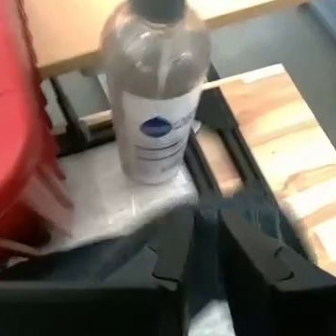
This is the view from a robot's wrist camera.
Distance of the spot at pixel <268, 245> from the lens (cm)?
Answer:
7.3
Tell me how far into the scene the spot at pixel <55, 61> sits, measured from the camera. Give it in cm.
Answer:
39.5
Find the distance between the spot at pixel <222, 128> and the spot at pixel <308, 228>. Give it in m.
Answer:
0.157
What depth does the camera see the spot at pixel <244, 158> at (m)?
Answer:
0.371
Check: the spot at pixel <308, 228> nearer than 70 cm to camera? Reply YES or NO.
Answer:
YES
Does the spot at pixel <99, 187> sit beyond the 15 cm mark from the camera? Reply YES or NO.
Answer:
YES
